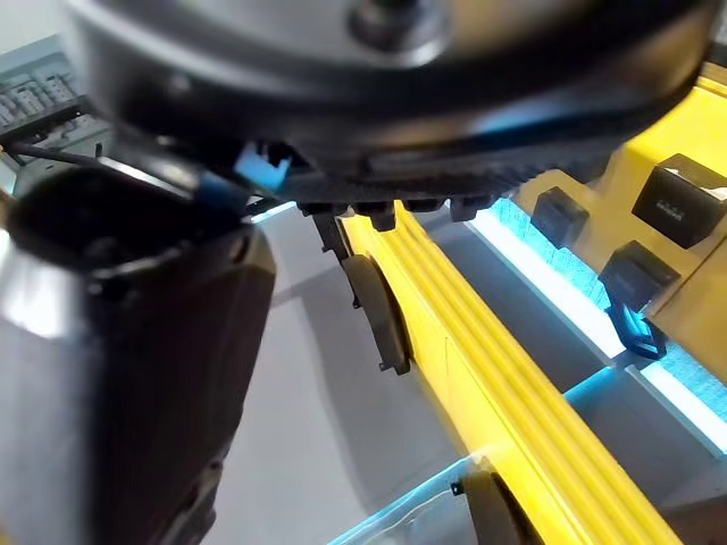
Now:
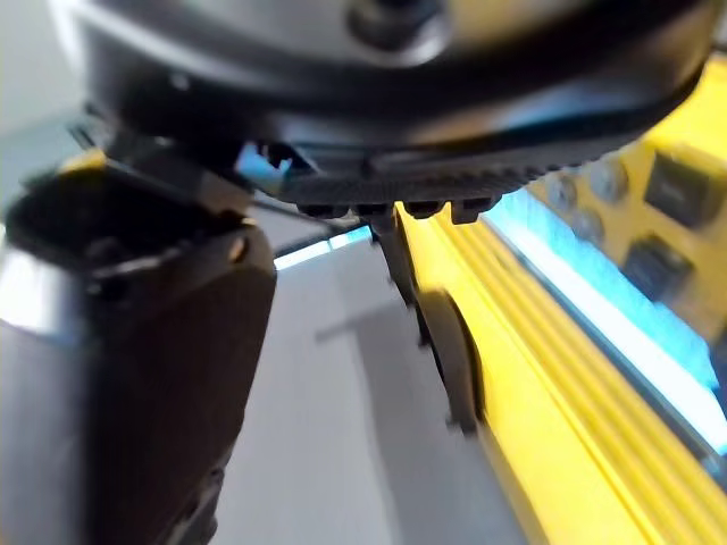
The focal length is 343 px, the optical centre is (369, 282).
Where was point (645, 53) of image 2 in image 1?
on the gripper
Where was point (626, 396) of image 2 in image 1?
[504, 344]
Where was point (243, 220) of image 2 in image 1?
on the gripper
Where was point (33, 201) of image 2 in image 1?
on the gripper
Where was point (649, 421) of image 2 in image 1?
[519, 361]
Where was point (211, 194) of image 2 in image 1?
on the gripper
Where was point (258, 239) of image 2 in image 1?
on the gripper
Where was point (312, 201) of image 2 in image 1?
on the gripper
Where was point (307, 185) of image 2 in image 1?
on the gripper
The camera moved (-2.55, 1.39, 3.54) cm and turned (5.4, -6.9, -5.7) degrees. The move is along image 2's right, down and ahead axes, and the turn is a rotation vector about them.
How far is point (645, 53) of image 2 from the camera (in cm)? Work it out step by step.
Same point in image 1: it moves with the camera, so can't triangulate
Estimated depth ≈ 4.3 cm
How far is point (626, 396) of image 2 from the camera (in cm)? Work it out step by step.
Same point in image 1: (504, 344)
Lens distortion: small
Without the rotation = (504, 344) rotated by (-5.4, 6.9, 5.7) degrees = (549, 399)
Shift in x = 549 - 626 = -77 px
Pixels from centre = 549 - 369 = 180 px
Depth = (focal length * move right - pixels from centre * move ahead) / shift = (343 * (-2.55) - 180 * 3.54) / (-77) = (-874.65 - 637.2) / (-77) = -1511.85 / (-77) = 19.6 cm
